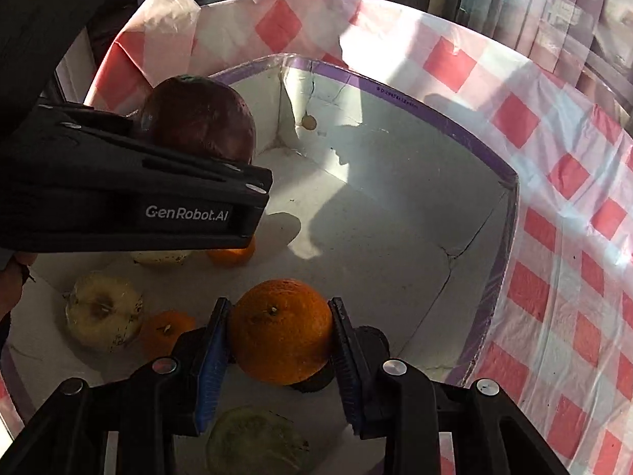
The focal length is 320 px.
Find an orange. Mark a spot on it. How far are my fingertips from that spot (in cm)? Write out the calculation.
Where the fingertips would meet: pixel (281, 317), depth ≈ 12.9 cm
Orange: pixel (278, 328), depth ≈ 9.5 cm
Forward = object depth − fingertip depth = 9.5 − 12.9 = -3.4 cm
Right of the fingertips ≈ -0.1 cm
Down from the fingertips ≈ -0.6 cm
Total distance = √(forward² + right² + down²) = √((-3.4)² + (-0.1)² + (-0.6)²) = 3.5 cm
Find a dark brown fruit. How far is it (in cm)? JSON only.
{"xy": [193, 115], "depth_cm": 11.8}
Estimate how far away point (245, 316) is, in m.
0.101
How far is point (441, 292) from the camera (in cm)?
25.3
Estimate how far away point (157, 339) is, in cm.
19.3
